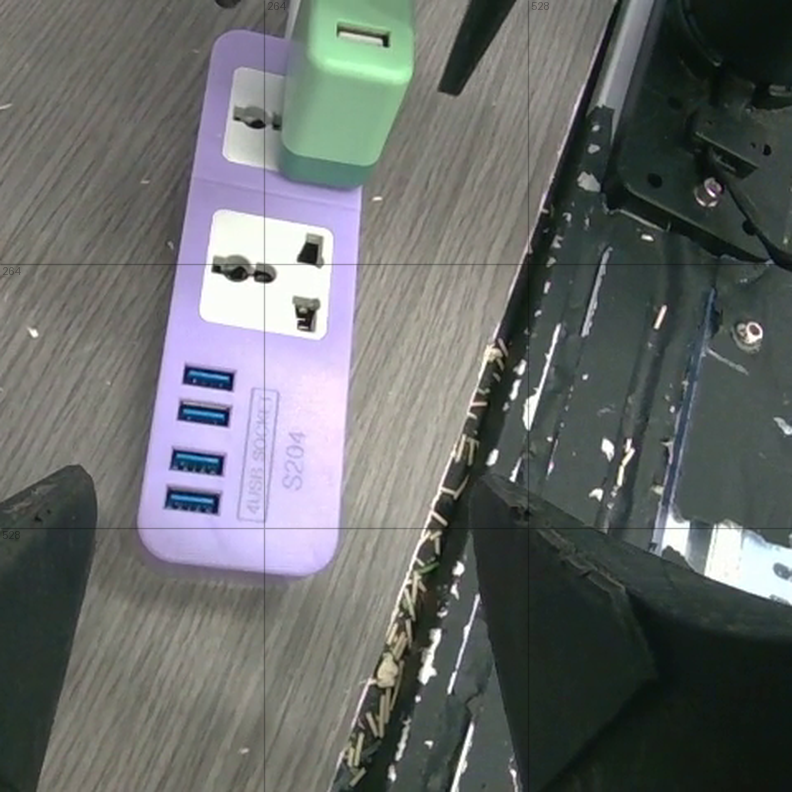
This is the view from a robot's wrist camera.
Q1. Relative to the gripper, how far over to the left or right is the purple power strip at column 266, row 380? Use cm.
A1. Left: 0.4 cm

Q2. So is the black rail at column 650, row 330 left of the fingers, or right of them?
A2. Right

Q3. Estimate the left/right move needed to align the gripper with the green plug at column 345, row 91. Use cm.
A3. Right: 1.5 cm

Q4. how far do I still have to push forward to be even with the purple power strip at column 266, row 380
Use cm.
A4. 3.8 cm

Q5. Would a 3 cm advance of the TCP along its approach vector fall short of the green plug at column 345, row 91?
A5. Yep

